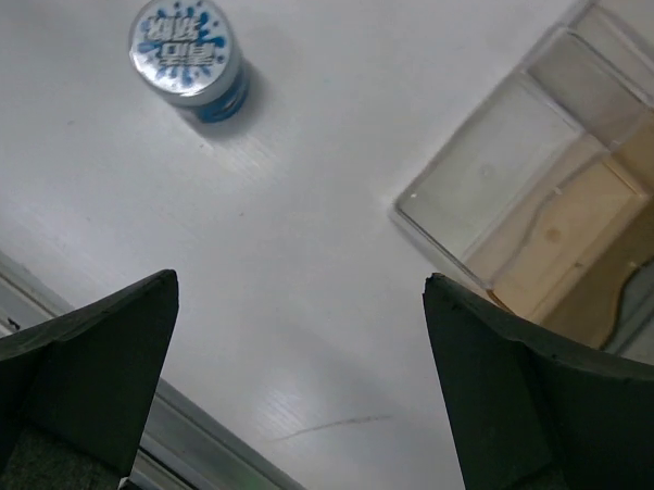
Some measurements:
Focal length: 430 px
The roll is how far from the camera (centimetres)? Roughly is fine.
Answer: 25
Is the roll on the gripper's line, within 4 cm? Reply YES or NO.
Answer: NO
